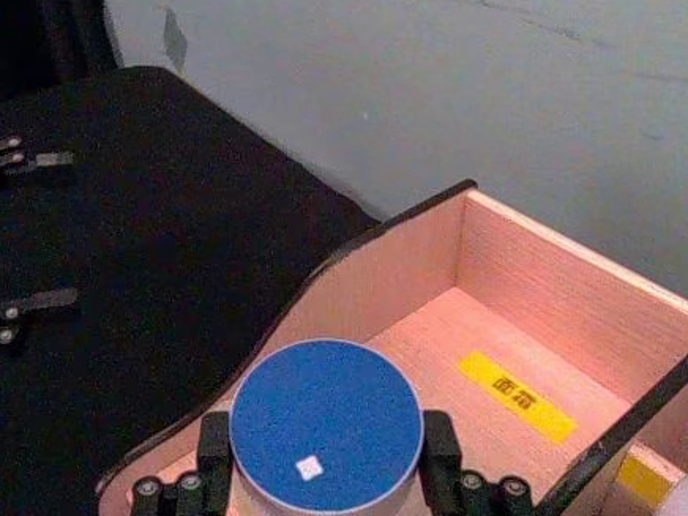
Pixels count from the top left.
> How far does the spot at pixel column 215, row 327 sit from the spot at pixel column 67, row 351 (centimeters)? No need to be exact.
9 cm
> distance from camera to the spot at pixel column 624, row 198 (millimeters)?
311 mm
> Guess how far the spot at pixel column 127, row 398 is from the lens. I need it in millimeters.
355 mm
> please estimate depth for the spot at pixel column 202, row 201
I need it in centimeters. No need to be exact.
51 cm
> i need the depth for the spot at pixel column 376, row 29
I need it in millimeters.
401 mm
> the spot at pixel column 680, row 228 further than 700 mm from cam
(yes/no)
no
